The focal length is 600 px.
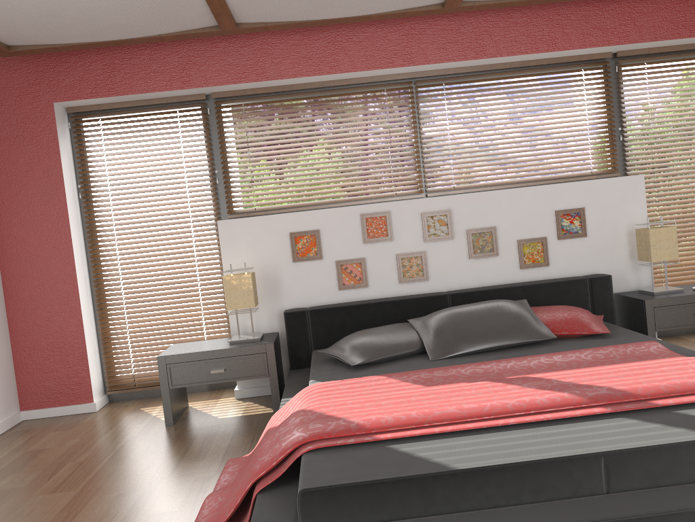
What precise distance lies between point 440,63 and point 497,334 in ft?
6.38

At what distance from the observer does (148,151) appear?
4.22 m

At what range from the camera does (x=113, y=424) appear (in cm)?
377

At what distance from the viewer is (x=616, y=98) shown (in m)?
4.37

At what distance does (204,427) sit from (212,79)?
2257mm

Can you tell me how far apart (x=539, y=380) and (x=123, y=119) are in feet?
11.0

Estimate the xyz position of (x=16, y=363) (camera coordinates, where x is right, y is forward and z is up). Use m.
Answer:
(-2.25, 4.09, -0.69)

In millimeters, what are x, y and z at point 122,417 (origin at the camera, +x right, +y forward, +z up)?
(-1456, 3896, -1013)

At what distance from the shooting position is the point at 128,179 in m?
4.29

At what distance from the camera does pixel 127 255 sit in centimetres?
432

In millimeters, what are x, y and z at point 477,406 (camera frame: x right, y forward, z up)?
(475, 2198, -532)

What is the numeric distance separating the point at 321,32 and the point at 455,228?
1597mm

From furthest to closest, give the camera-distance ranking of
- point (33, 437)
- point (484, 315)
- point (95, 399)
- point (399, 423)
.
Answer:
1. point (95, 399)
2. point (33, 437)
3. point (484, 315)
4. point (399, 423)

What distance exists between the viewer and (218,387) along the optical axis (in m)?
4.36

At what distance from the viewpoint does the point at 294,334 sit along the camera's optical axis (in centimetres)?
386

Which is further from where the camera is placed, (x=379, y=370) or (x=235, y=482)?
(x=379, y=370)

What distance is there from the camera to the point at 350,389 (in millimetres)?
2703

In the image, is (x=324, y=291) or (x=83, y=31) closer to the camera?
(x=83, y=31)

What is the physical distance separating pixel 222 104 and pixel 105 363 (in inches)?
79.9

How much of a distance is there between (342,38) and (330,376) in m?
2.31

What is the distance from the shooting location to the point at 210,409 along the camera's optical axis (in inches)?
152

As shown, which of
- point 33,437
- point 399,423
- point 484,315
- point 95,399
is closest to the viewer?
point 399,423

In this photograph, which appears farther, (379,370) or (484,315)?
(484,315)
